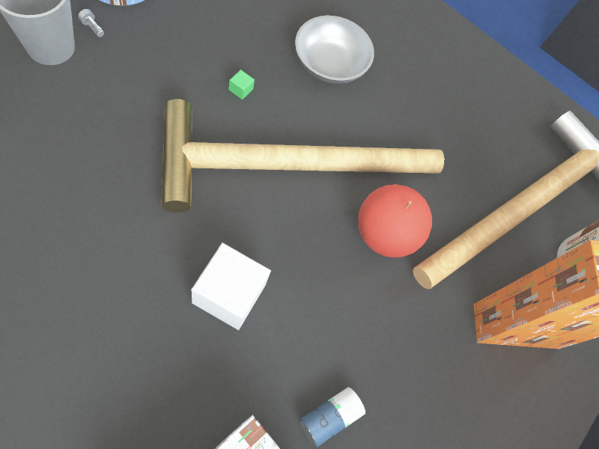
1. Please estimate how far the bolt located at <90, 21> lies from the bowl located at <334, 49>. (in millimeters) Roughly is fine.
approx. 264 mm
2. Can you tell how far the bowl located at <334, 49> is from the camera in millimeters? Roughly is fine.
approx. 626 mm
3. Tell me the distance between the battery located at <332, 417> and the block located at <230, 286>. (in millimeters) Roughly is fine.
approx. 136 mm
4. Tell me the distance from the camera to the bolt located at <90, 21>. (in millimeters) Roughly is fine.
approx. 577 mm
5. Which one's further back, the battery located at <332, 417> or the surface at <415, 77>?
the surface at <415, 77>
6. Between the surface at <546, 33> and the block located at <230, 286>, which is further from where the shot was taken?
the surface at <546, 33>
7. Depth reading at the surface at <476, 4> in millimeters? Roughly is fine.
approx. 1844 mm
